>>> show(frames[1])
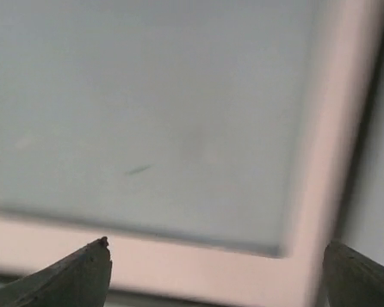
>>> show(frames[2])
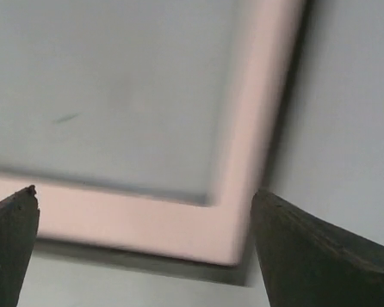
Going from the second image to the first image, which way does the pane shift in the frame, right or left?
Right
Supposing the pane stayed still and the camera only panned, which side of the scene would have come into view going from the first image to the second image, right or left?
Right
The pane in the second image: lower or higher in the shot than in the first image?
Higher
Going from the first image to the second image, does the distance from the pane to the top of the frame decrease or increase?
Decrease
